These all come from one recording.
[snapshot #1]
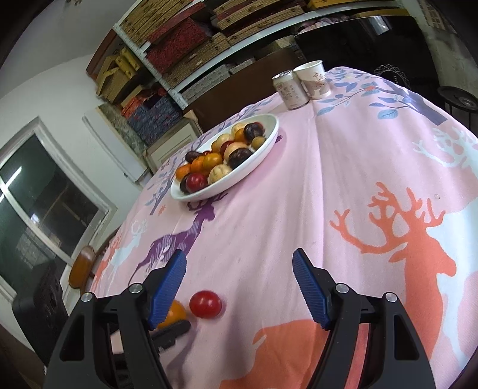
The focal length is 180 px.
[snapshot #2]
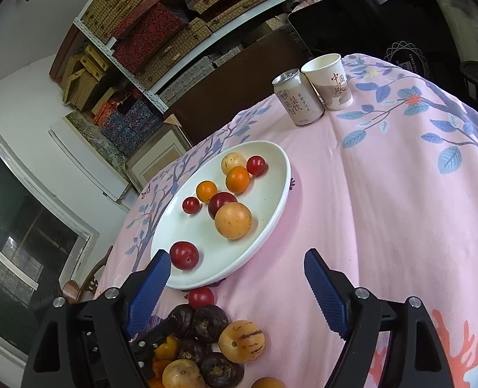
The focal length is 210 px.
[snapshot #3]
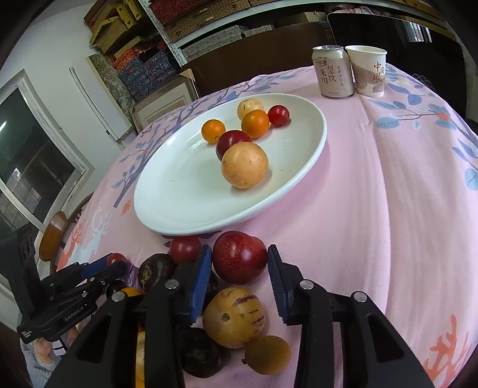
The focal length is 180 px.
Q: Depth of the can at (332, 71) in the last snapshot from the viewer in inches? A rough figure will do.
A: 8
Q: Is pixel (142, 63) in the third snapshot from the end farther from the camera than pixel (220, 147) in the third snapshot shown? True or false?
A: True.
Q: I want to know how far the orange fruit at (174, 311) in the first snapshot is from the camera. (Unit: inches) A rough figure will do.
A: 5
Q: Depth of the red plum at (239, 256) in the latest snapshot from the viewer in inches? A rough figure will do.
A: 4
